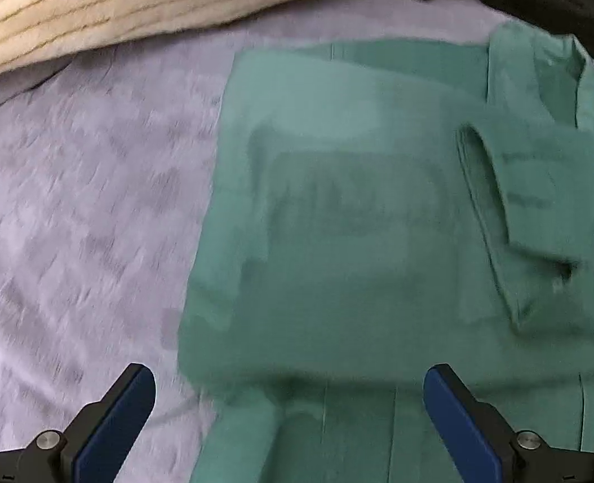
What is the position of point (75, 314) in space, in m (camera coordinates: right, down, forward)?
(-0.116, 0.036, 0.153)

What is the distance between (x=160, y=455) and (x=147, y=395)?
6.5 cm

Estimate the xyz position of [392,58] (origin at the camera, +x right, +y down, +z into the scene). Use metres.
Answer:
(0.070, -0.136, 0.225)

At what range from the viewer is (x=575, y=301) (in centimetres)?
14.9

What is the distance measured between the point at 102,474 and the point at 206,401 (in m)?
0.09

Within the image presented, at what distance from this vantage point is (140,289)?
162 millimetres

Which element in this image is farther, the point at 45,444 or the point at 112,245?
the point at 112,245

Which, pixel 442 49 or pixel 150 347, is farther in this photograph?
pixel 442 49

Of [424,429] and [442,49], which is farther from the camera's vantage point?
[442,49]

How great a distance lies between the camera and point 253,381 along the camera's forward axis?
0.474 feet

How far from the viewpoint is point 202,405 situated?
145 mm

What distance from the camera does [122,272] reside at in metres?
0.16

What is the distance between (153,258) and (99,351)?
0.06 metres

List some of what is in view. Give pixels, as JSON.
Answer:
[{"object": "lilac bedspread", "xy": [3, 222]}, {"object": "green button-up cotton shirt", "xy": [398, 251]}]

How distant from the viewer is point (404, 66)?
22.3 cm

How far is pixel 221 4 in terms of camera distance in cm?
21.2

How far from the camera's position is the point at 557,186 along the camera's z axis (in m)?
0.17

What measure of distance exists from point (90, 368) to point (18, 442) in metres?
0.07
